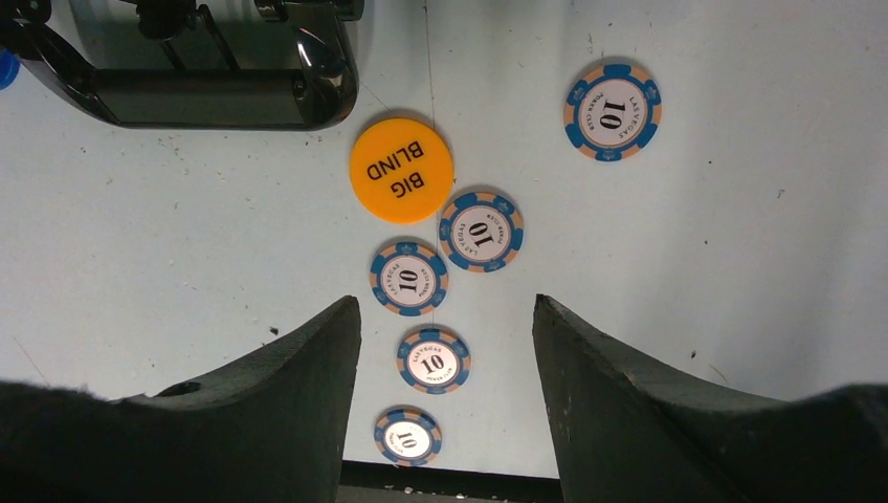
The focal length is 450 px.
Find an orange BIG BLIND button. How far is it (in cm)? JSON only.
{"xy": [402, 161], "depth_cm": 20.6}
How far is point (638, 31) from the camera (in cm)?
18.0
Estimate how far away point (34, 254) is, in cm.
25.0
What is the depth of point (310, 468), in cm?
9.3
